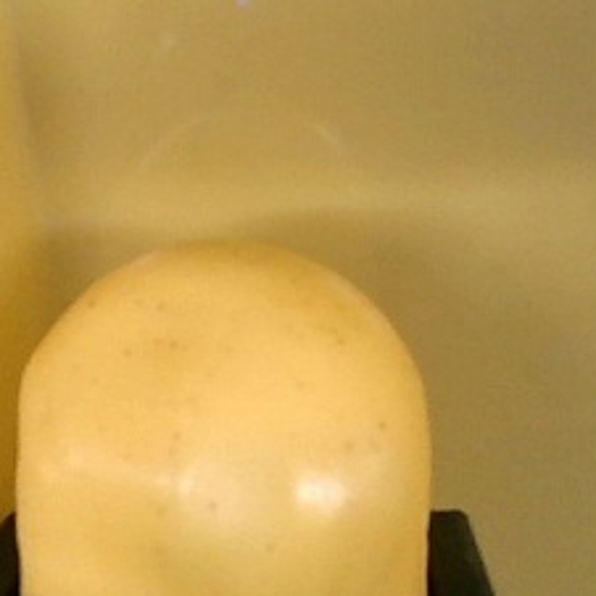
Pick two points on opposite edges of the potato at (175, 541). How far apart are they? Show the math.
Physical size: about 5.1 cm
Edges: (19, 541), (428, 541)
Size in pixels = 428 - 19 = 409 px
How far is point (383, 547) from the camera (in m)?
0.121
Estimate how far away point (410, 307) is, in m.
0.171
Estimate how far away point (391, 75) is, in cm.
15.9
